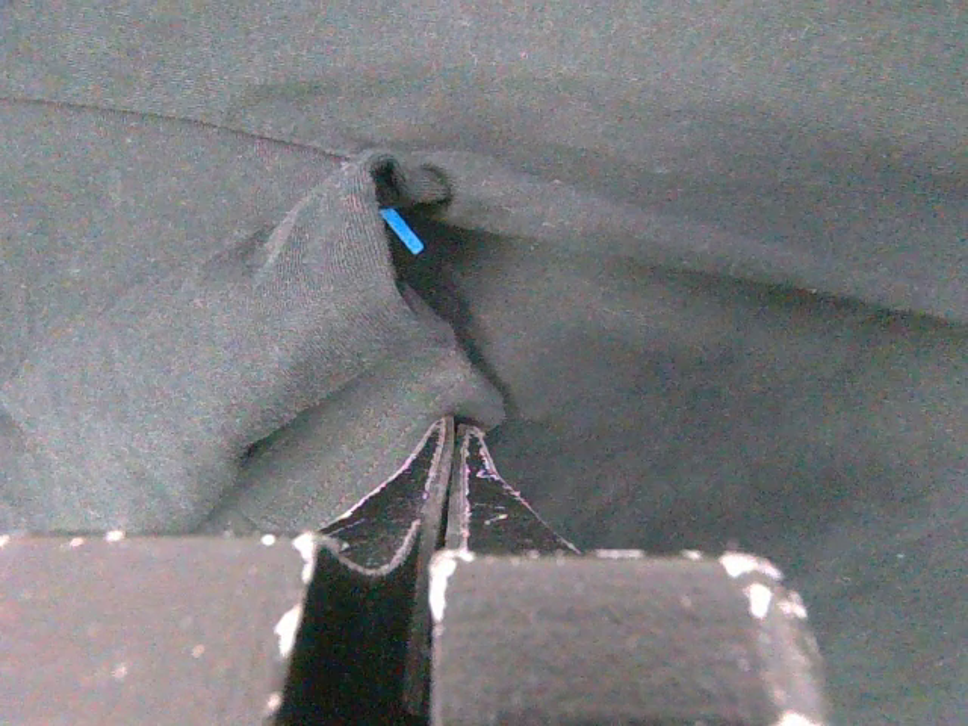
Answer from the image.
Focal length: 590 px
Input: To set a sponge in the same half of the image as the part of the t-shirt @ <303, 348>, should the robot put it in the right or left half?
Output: left
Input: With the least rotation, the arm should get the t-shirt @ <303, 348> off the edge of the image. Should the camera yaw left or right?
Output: right
